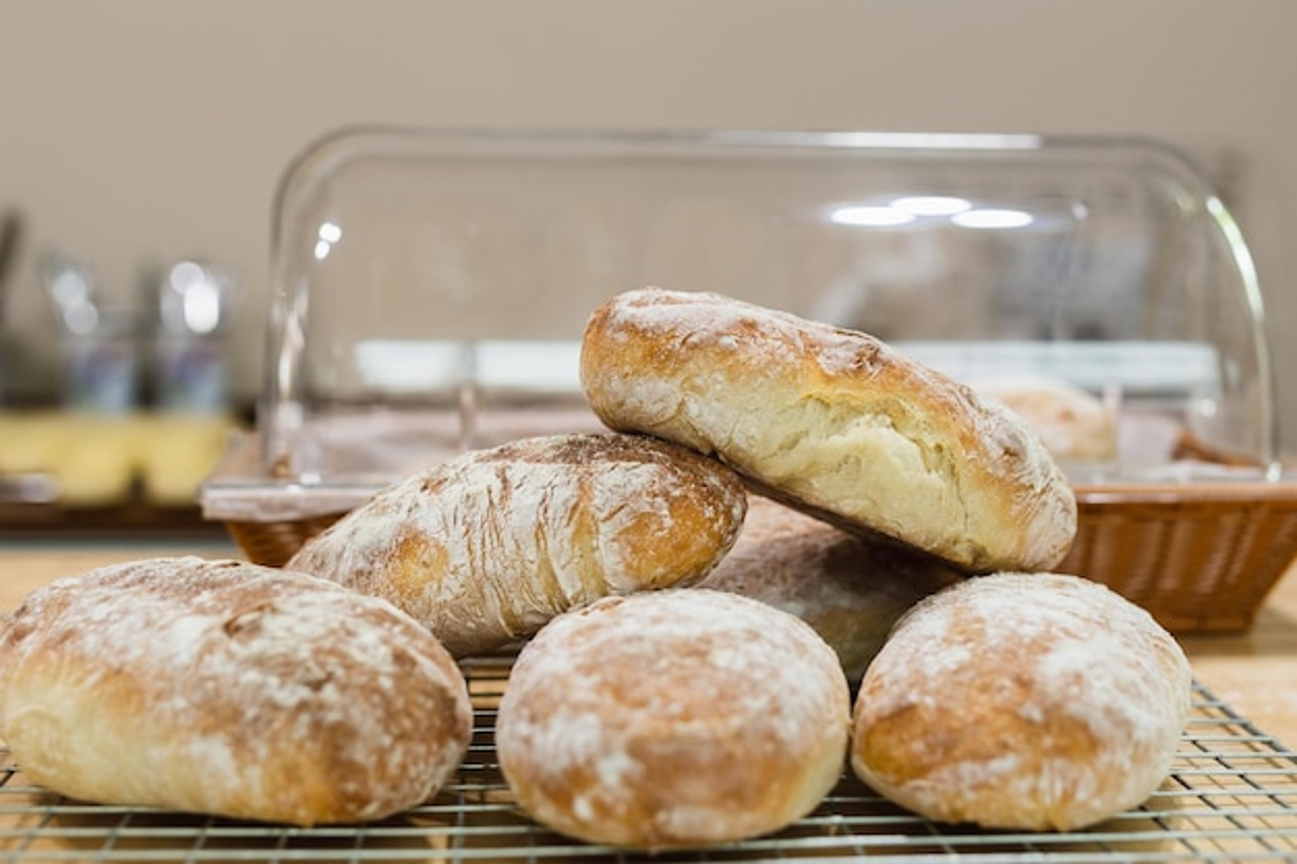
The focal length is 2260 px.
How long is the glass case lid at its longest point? About 48.0 cm.
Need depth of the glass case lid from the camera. About 109.8 cm.
